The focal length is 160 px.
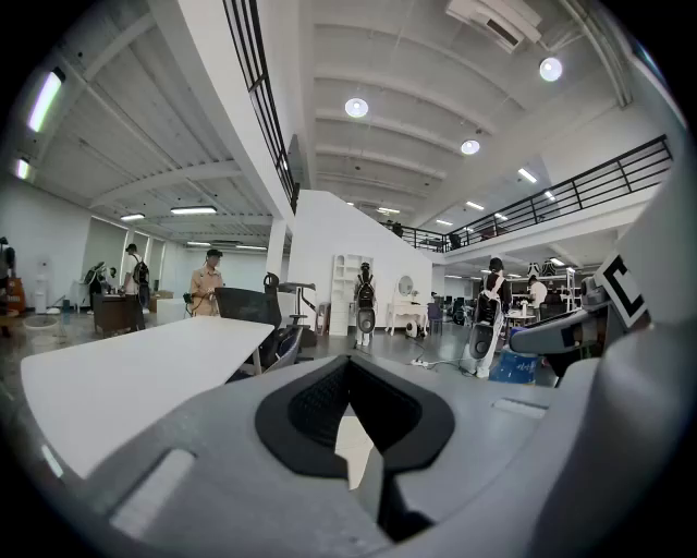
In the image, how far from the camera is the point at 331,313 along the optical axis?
3499 mm

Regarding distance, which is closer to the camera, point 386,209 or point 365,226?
point 365,226

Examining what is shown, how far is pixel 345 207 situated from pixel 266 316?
3.849 meters

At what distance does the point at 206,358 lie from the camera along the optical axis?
0.497 meters

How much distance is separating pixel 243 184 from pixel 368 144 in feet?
15.667

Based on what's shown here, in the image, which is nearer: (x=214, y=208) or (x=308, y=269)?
(x=214, y=208)

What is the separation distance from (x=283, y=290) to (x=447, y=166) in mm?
7438

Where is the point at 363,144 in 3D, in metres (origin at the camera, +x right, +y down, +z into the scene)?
(0.623, -4.671, 4.932)

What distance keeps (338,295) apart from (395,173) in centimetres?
573.5

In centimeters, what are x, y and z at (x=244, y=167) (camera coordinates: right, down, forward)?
(-118.9, -127.8, 155.3)

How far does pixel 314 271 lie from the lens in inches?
157.37

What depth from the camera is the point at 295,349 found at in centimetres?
68.8

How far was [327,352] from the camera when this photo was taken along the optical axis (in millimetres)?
2448

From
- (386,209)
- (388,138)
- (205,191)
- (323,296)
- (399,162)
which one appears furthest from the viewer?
(386,209)

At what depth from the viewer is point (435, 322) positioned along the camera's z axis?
4.108 m

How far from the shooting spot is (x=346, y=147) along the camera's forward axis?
513.6 cm

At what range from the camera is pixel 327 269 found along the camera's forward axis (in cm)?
403.2
